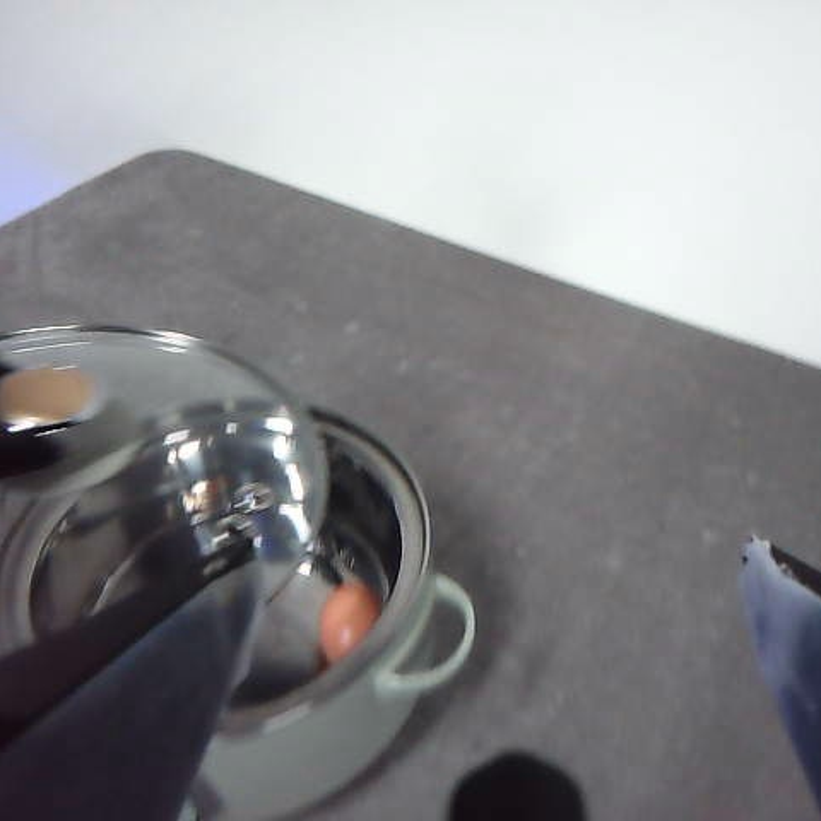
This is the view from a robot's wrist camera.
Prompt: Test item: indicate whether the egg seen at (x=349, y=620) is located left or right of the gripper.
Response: Left

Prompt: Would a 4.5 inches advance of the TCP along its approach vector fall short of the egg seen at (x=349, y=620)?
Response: Yep

